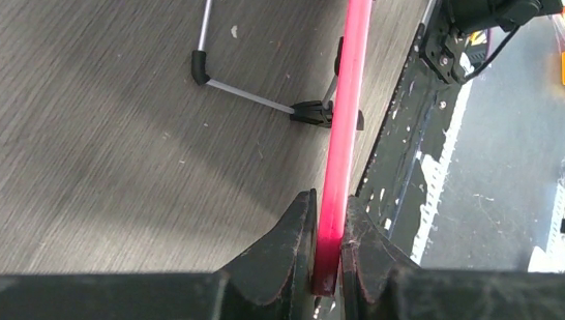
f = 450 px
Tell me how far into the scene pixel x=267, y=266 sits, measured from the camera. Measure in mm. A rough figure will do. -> ~85 millimeters.
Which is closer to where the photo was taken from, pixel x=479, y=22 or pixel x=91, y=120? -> Pixel x=91, y=120.
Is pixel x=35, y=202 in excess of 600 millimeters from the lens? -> Nope.
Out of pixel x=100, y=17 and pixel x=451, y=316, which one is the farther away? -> Pixel x=100, y=17.
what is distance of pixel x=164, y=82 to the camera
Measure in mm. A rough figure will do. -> ~336 millimeters.
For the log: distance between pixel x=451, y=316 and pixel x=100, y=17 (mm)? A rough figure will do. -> ~328 millimeters.
